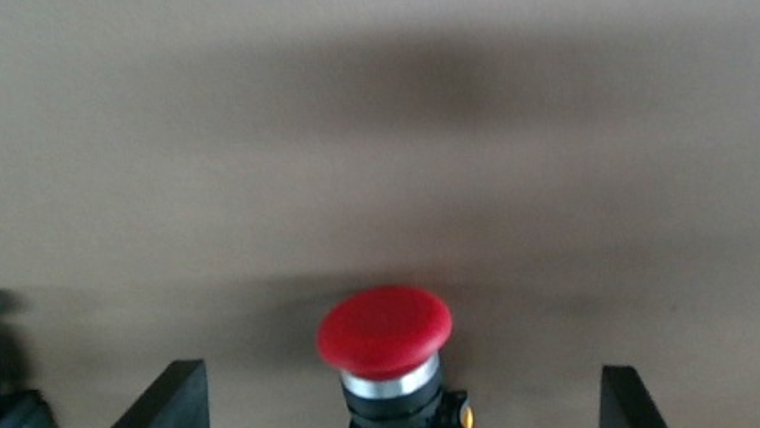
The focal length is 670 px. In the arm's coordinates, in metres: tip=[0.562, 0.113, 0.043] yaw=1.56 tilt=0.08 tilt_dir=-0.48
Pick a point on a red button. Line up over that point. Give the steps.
Red button: pixel (378, 335)
Where the gripper would land: (418, 331)
Error right in the image ≈ -0.012 m
Error up in the image ≈ -0.002 m
Image right, in the arm's axes = (cos(yaw), sin(yaw)) = (cos(1.56), sin(1.56)) = (0.011, 1.000)
Image up, in the arm's axes = (-sin(yaw), cos(yaw)) = (-1.000, 0.011)
Move = error right × image right + error up × image up = -0.012 × (0.011, 1.000) + (-0.002) × (-1.000, 0.011) = (0.002, -0.012) m
Goal = tip + move = (0.562, 0.113) + (0.002, -0.012) = (0.564, 0.101) m
Distance to move = √(0.002² + (-0.012)²) = 0.012 m
Lined up before the move (within 0.02 m)? 0.012 < 0.02, so yes
